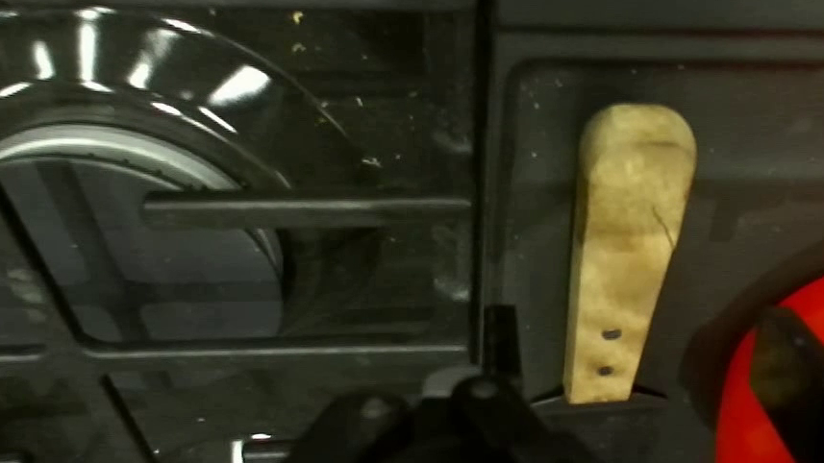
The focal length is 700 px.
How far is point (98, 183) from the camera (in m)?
0.192
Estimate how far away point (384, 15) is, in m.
0.160
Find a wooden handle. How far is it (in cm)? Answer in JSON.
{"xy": [636, 152], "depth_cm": 17.7}
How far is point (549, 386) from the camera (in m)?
0.264
